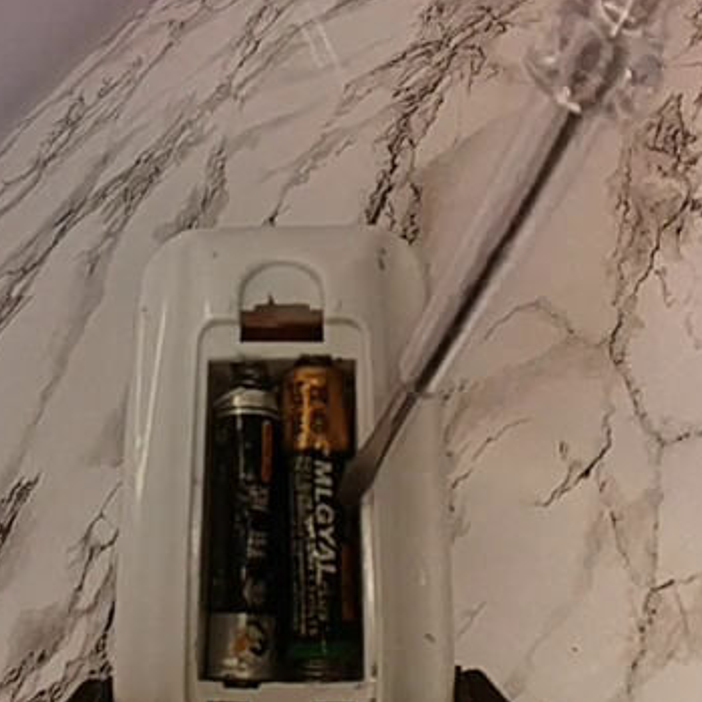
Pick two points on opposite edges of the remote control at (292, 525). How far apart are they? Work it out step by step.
Physical size ≈ 4.5 cm
Edges: (121, 525), (443, 525)
Size in pixels = 443 − 121 = 322 px
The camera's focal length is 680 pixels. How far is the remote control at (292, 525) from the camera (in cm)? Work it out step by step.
Distance from the camera = focal length × physical size ÷ size in pixels = 680 × 4.5 ÷ 322 = 9.5 cm
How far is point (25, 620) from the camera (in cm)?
22.3
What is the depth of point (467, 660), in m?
0.155
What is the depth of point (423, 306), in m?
0.107
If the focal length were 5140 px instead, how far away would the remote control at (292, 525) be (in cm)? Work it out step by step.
Distance from the camera = focal length × physical size ÷ size in pixels = 5140 × 4.5 ÷ 322 = 71.8 cm
